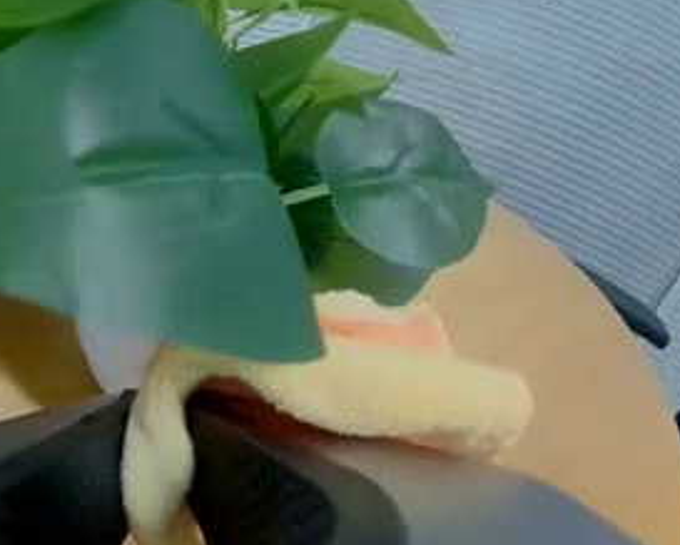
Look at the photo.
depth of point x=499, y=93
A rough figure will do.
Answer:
It's 85 cm away.
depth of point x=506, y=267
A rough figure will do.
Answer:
It's 49 cm away.
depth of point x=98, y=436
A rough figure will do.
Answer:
It's 8 cm away.
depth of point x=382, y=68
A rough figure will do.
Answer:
It's 86 cm away.
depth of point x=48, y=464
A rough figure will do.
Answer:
It's 6 cm away.
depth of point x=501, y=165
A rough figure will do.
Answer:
It's 92 cm away.
